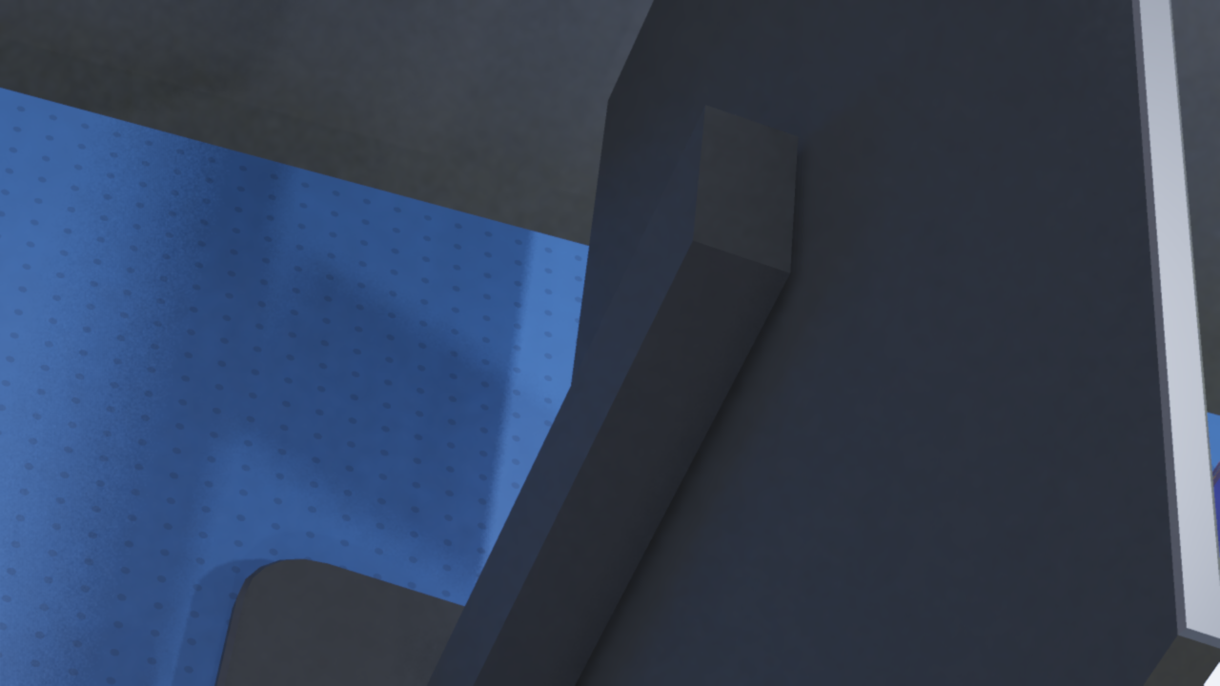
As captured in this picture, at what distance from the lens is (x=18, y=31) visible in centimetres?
126.5

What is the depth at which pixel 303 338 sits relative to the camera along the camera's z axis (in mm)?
1168

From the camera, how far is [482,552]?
1123 millimetres

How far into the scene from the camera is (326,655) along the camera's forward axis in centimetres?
105.1

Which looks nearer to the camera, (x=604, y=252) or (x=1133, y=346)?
(x=1133, y=346)

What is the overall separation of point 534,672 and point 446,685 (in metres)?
0.06

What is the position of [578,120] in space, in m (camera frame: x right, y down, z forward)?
(-0.012, -0.084, 1.296)

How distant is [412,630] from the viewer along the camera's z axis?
3.516 feet

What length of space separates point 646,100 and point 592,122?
177 mm

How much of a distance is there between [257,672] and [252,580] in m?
0.04

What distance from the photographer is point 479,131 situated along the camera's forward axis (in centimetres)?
129.9

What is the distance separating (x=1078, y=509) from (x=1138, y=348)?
0.092 feet

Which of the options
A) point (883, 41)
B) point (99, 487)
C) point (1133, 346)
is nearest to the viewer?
point (1133, 346)

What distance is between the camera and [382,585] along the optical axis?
1081 mm

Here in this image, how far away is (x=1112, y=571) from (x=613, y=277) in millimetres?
551

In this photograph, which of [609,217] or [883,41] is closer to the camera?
[883,41]

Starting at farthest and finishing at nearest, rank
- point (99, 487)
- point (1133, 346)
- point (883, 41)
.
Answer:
point (99, 487) > point (883, 41) > point (1133, 346)

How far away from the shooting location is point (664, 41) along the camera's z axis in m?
1.12

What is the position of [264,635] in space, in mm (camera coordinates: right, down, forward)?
(-106, 90, 1048)

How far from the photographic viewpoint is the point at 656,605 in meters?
0.85

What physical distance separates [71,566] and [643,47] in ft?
0.88

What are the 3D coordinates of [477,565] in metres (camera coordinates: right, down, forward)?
(-0.044, 0.073, 1.117)

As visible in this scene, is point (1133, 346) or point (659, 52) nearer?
point (1133, 346)
